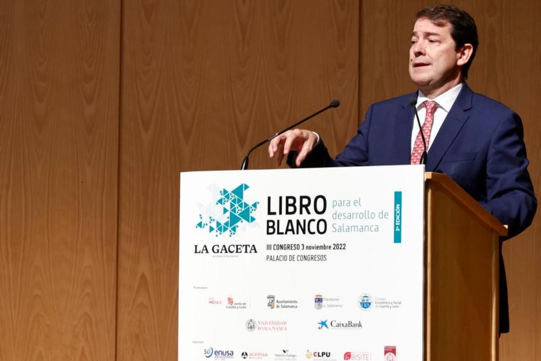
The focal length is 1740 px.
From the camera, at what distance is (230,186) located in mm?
4078

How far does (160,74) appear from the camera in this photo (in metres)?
9.02

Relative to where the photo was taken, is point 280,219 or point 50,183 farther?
point 50,183

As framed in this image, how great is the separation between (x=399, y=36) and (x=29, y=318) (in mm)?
2385

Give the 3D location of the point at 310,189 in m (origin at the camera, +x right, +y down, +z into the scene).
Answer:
(0.09, 0.02, 3.98)

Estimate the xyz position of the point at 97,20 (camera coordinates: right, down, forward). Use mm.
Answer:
(-907, -839, 9133)

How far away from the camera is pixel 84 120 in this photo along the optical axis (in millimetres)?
9078

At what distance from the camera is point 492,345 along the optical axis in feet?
14.8

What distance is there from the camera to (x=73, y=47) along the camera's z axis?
913 cm

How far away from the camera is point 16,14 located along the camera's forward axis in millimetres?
9258

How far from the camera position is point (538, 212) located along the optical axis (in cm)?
827

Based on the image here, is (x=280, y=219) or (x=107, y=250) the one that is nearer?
(x=280, y=219)

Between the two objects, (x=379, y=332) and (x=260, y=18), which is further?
(x=260, y=18)

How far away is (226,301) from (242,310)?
6 cm

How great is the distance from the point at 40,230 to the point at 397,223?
543cm

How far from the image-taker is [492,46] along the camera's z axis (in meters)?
8.47

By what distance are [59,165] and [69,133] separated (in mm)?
174

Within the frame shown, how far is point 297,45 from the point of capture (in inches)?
347

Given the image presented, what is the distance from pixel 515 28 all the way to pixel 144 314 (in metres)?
2.36

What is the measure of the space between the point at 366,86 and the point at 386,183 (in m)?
4.90

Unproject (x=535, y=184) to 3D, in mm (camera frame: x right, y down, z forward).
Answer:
(1254, 18, 8234)
